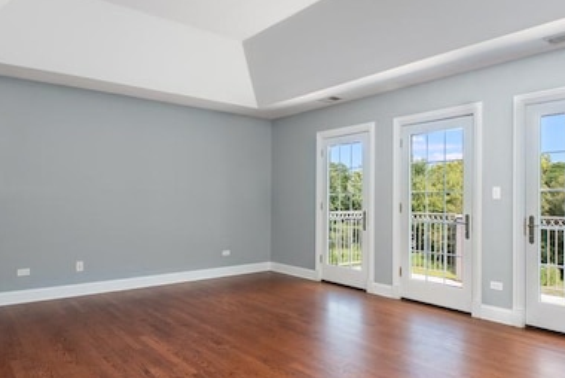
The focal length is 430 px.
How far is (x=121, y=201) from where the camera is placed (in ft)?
19.2

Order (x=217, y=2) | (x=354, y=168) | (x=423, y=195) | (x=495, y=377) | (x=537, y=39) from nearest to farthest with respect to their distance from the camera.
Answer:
1. (x=495, y=377)
2. (x=537, y=39)
3. (x=217, y=2)
4. (x=423, y=195)
5. (x=354, y=168)

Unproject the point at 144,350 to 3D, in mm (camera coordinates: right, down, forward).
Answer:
(-1076, 1287, 3580)

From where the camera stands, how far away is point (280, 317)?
4429 millimetres

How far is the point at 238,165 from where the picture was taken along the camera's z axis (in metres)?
6.89

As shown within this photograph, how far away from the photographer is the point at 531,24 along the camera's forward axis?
313 cm

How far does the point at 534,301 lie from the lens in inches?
150

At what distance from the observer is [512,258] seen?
13.1 feet

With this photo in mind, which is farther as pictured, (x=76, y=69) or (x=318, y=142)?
(x=318, y=142)

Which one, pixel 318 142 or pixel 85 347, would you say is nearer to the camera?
pixel 85 347

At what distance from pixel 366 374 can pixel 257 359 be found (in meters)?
0.84

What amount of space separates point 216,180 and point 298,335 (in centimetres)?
336

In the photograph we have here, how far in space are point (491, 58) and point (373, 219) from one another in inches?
93.5

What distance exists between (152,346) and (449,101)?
3.76 m

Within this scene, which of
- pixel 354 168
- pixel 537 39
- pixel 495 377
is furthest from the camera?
pixel 354 168

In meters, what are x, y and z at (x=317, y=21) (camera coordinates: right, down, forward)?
(0.36, -1.63, 4.22)

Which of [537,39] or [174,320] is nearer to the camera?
[537,39]

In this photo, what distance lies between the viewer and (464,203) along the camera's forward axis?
14.5ft

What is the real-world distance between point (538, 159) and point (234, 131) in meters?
4.38

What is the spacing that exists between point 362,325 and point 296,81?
293 centimetres

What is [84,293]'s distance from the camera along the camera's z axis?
5.57 metres

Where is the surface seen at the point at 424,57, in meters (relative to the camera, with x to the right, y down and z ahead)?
(1.34, -1.24, 3.95)

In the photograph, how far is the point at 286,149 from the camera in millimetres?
6971
